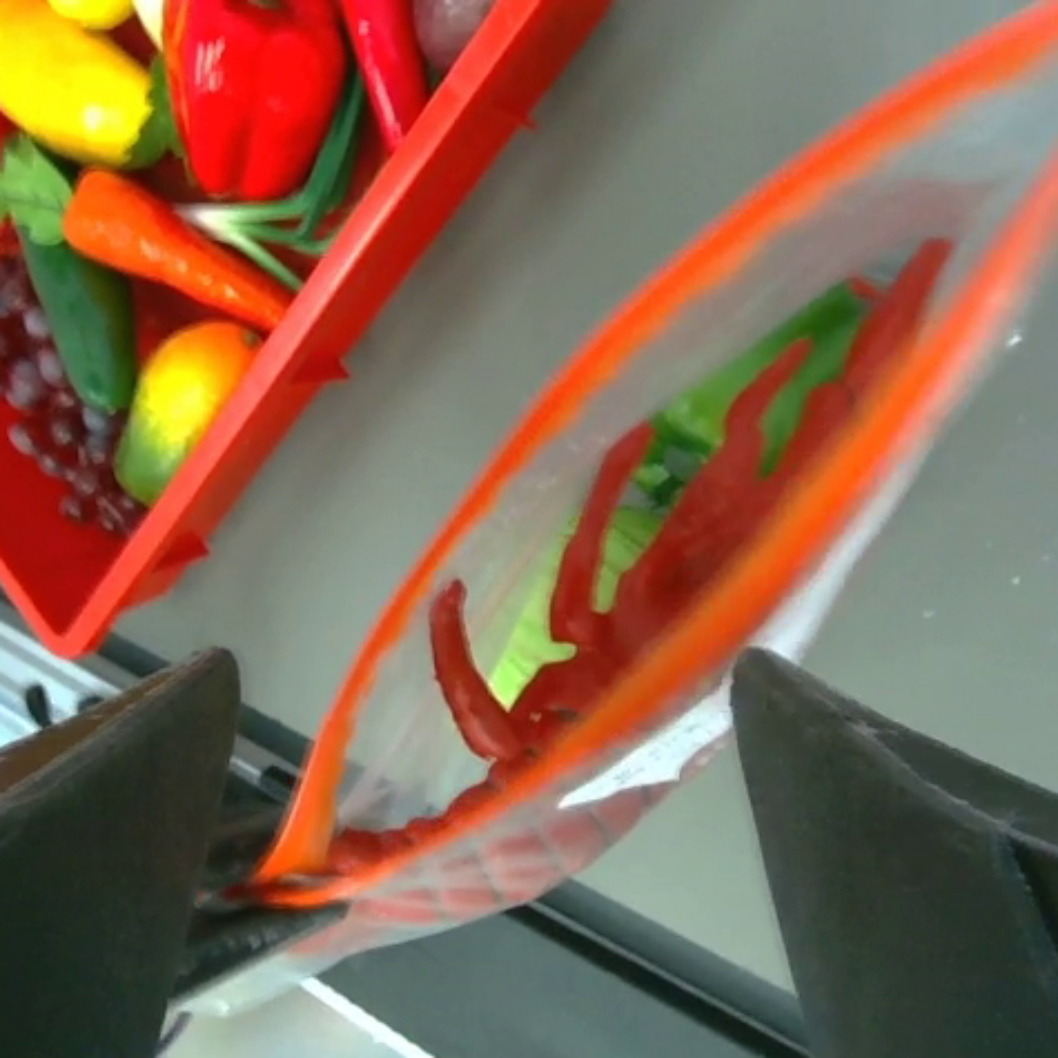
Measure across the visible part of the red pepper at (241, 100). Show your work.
True size ≈ 7.0 cm
Edges: (172, 100), (337, 100)
Size in the image = 337 - 172 = 165 px
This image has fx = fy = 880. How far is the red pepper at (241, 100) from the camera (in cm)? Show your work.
Distance from the camera = focal length · true size / size in the image = 880 · 7.0 / 165 = 37.3 cm
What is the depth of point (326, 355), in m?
0.414
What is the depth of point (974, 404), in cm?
32.0
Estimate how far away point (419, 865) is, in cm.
17.2
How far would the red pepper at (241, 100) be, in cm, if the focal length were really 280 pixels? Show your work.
Distance from the camera = focal length · true size / size in the image = 280 · 7.0 / 165 = 11.9 cm
